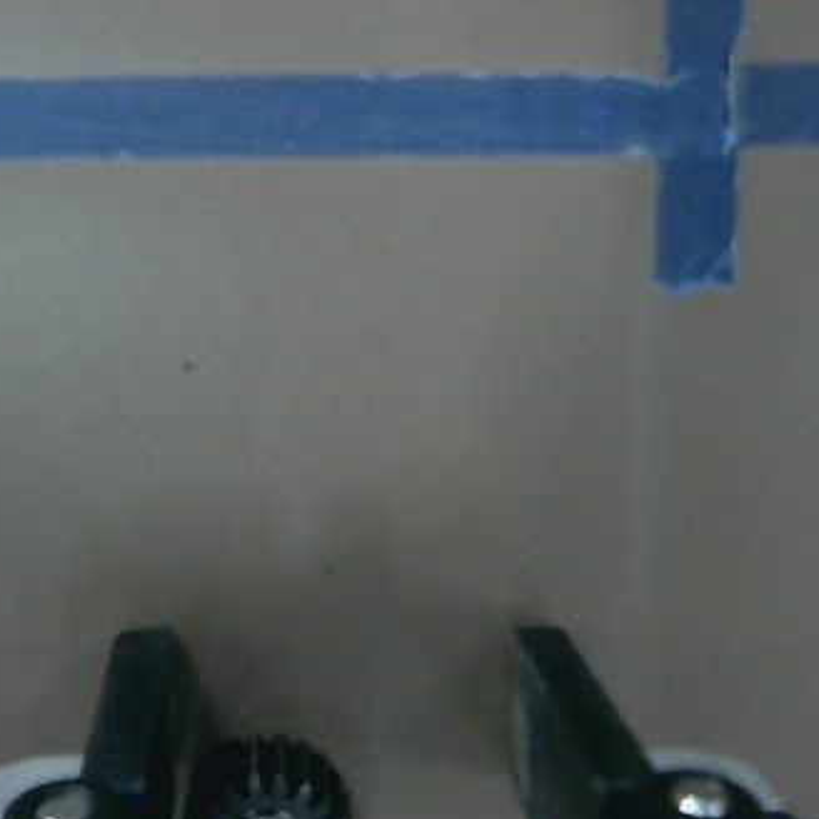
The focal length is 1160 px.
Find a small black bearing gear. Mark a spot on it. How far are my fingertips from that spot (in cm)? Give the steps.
Where the fingertips would meet: at (335, 693), depth ≈ 16.0 cm
Small black bearing gear: at (265, 805), depth ≈ 14.4 cm
Forward = object depth - fingertip depth = 14.4 - 16.0 = -1.6 cm
Right of the fingertips ≈ -1.0 cm
Down from the fingertips ≈ 0.8 cm
Straight-line distance = √(forward² + right² + down²) = √((-1.6)² + (-1.0)² + 0.8²) = 2.0 cm
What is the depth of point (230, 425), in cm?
14.8
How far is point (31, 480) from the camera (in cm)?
14.9
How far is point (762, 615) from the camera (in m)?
0.150
